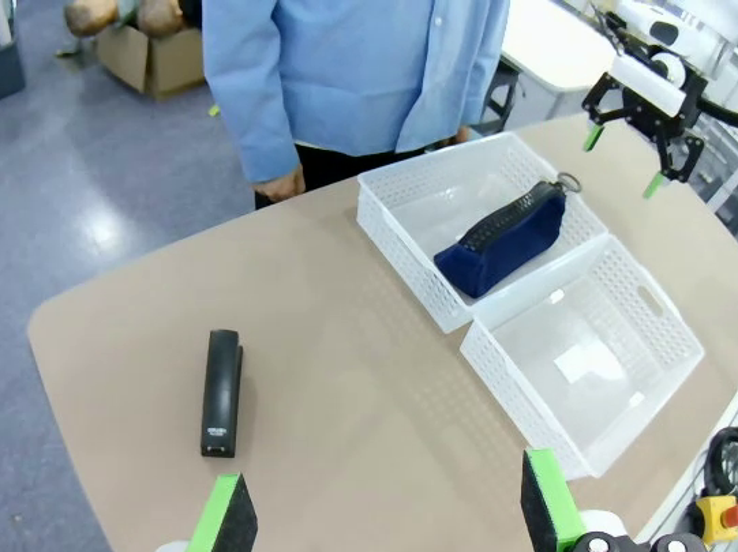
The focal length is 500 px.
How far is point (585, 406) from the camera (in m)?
0.553
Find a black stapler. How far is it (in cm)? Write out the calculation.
Position in the image: (221, 393)
Edges: (216, 457), (226, 330)
Span in pixels = √((226 - 216)² + (457 - 330)²) = 127 px
True span ≈ 11.8 cm
Depth = focal length · true span / span in pixels = 500 · 11.8 / 127 = 46.5 cm
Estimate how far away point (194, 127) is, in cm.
196.3
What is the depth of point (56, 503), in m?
1.166
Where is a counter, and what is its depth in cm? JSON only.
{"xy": [374, 451], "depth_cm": 48.7}
